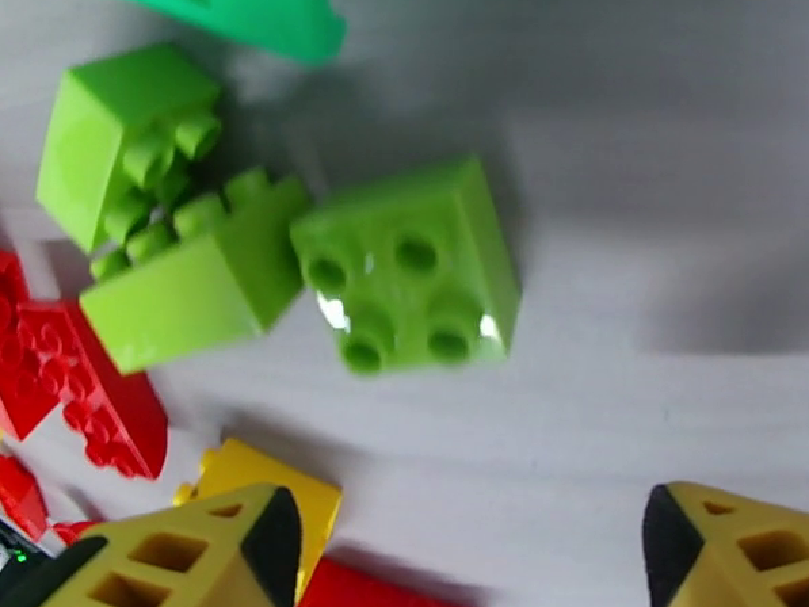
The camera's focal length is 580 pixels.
<question>Which half of the picture would contain the yellow lego at (231, 468), right or left, after a flip that keeps the top and bottom edges where they are?</question>
<answer>Right</answer>
<question>If something moved straight from the lens to each object at the same pace, which trip, to the yellow lego at (231, 468) or the light green lego at (208, 275), would be quicker?</question>
<answer>The light green lego</answer>
<question>Which statement about distance from the camera is false: the red lego at (114, 411) is nearer or the light green lego at (208, 275) is nearer?</question>
<answer>The red lego is nearer</answer>
